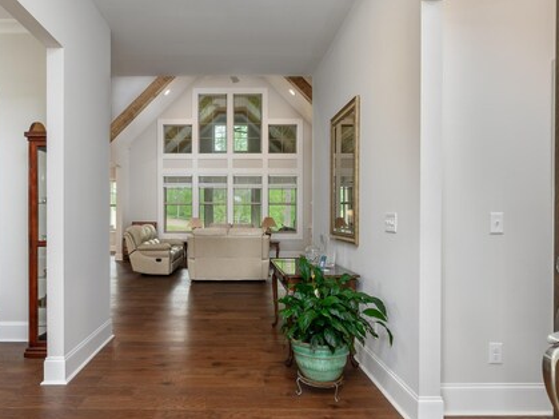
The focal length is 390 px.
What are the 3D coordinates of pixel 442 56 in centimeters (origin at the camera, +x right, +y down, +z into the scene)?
(83, -79, 217)

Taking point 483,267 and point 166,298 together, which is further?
point 166,298

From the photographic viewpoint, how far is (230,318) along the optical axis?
4042mm

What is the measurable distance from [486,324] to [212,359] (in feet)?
5.89

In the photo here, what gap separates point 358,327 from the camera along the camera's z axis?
7.68 feet

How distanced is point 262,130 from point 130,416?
8.73m

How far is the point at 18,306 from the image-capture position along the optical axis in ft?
10.1

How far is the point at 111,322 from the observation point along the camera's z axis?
3.48 meters

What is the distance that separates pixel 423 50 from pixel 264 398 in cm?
210

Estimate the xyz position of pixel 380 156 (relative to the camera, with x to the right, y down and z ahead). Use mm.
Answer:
(631, -335, 2612)

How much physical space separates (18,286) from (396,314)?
3.04 meters

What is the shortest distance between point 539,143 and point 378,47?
109 centimetres

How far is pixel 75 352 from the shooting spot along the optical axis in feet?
8.16

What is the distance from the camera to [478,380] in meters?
2.31

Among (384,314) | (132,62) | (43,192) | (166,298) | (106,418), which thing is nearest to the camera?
(106,418)

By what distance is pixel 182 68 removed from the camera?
4.30 meters

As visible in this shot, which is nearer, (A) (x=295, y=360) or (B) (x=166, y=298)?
(A) (x=295, y=360)

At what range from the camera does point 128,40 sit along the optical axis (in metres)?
3.53

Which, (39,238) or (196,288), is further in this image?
(196,288)

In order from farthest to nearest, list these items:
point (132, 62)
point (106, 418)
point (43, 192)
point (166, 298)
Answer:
point (166, 298), point (132, 62), point (43, 192), point (106, 418)

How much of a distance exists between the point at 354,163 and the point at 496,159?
991mm

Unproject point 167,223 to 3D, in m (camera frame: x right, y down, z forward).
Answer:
(-2.95, 0.37, 9.78)

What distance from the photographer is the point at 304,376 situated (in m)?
2.41
